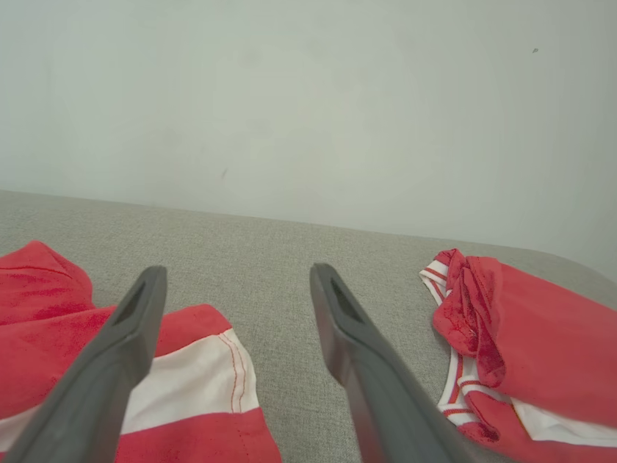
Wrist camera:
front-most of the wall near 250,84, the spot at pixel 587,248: the wall near 250,84
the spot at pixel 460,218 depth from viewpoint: 602 mm
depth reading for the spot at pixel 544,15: 495 mm
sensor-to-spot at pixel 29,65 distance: 500 mm
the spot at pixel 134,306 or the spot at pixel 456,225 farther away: the spot at pixel 456,225
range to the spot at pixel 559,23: 499 mm
